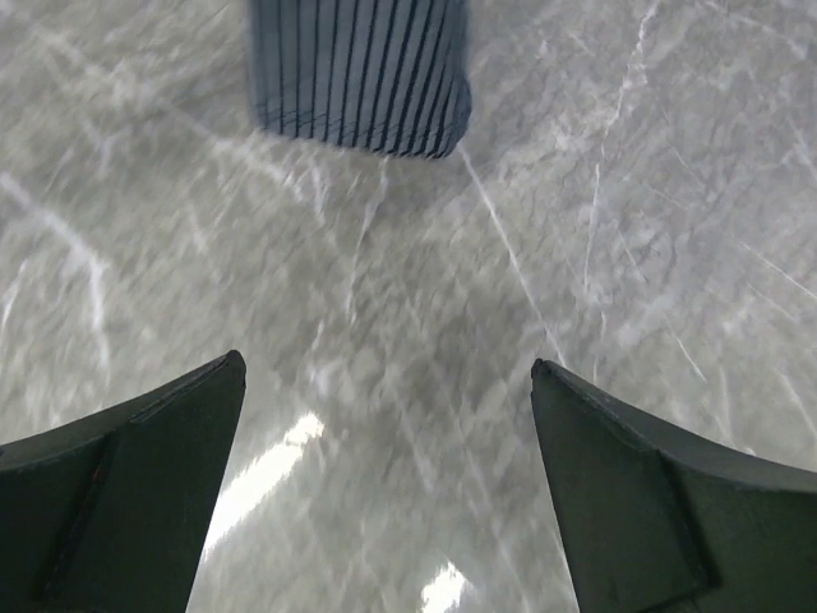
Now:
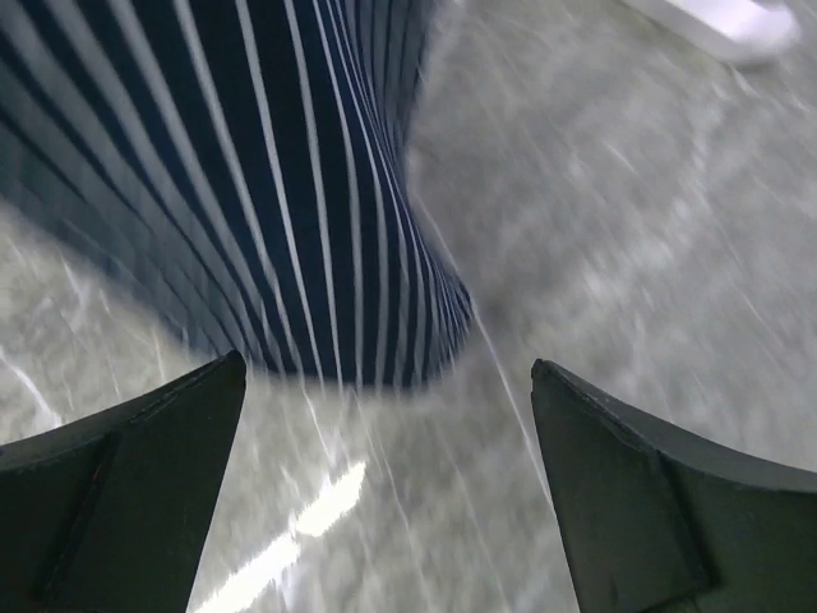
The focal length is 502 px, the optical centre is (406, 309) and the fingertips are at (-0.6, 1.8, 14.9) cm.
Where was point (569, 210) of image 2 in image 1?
[539, 81]
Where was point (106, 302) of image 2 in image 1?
[132, 156]
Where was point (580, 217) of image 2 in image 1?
[547, 87]
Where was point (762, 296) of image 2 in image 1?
[687, 149]
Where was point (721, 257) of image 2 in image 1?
[657, 119]
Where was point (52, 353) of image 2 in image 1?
[81, 199]
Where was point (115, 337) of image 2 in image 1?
[143, 185]
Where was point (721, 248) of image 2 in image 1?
[657, 113]
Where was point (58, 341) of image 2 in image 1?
[84, 188]
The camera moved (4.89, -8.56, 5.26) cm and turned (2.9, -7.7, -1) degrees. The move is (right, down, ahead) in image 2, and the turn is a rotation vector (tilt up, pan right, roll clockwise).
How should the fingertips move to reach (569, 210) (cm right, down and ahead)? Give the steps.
Same point in image 1: (539, 81)
Lens distortion: small
With the camera's turn undone = (539, 81) rotated by (-2.9, 7.7, 1) degrees = (614, 104)
Parallax in y = 104 - 210 = -106 px
Pixels from centre = 104 - 309 = -205 px
Depth = (focal length * move down - pixels from centre * move ahead) / parallax = (502 * (-8.56) - (-205) * 5.26) / (-106) = (-4297.12 - (-1078.3)) / (-106) = -3218.82 / (-106) = 30.4 cm
Right of the camera: about 10.0 cm
Down from the camera: about -6.1 cm
Offset = (right, down, depth) - fingertips = (10.0, -6.1, 30.4) - (-0.6, 1.8, 14.9) = (10.6, -7.9, 15.5) cm
Between the fingers? no
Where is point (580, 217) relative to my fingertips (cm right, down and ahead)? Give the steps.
Same point in image 1: (547, 87)
Lens distortion: small
With the camera's turn undone = (547, 87) rotated by (-2.9, 7.7, 1) degrees = (623, 110)
Parallax in y = 110 - 217 = -107 px
Pixels from centre = 110 - 309 = -199 px
Depth = (focal length * move down - pixels from centre * move ahead) / parallax = (502 * (-8.56) - (-199) * 5.26) / (-107) = (-4297.12 - (-1046.74)) / (-107) = -3250.38 / (-107) = 30.4 cm
Right of the camera = (x - centre x) * depth / focal length = (580 - 406) * 30.4 / 502 = 10.5 cm
Down from the camera = (y - centre y) * depth / focal length = (217 - 309) * 30.4 / 502 = -5.6 cm
Offset = (right, down, depth) - fingertips = (10.5, -5.6, 30.4) - (-0.6, 1.8, 14.9) = (11.1, -7.4, 15.5) cm
Between the fingers? no
